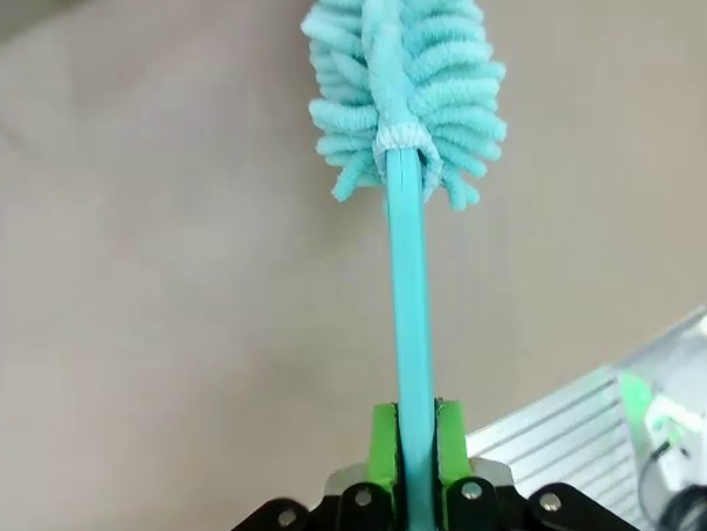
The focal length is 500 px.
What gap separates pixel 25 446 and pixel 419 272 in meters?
0.35

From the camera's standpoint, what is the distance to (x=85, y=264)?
0.31 metres

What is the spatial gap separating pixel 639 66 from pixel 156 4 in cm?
39.5

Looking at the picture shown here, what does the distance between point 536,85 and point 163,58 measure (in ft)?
0.90

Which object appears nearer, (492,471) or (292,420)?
(492,471)

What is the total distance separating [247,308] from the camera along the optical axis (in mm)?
326

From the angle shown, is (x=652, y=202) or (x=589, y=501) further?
(x=652, y=202)

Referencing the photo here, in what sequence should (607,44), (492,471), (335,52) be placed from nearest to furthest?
1. (492,471)
2. (335,52)
3. (607,44)

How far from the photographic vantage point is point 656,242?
14.88 inches

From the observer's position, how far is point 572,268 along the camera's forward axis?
364 mm

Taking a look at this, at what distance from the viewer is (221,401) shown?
0.33 metres

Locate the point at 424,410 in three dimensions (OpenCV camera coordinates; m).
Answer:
(0.018, 0.037, 0.123)

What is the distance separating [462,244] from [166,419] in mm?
243

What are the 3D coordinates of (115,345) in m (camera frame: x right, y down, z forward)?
(-0.164, 0.053, 0.312)

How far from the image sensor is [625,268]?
1.225 ft

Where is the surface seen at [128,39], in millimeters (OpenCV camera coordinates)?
(-160, -160, 302)

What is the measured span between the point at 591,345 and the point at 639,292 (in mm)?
66

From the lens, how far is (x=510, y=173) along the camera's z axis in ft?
1.15

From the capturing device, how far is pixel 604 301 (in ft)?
1.22

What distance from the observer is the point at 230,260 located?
0.32 m

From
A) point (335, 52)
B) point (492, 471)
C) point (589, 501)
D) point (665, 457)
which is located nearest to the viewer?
point (589, 501)

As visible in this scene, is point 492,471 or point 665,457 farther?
point 665,457

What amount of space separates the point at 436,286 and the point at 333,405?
0.11 m
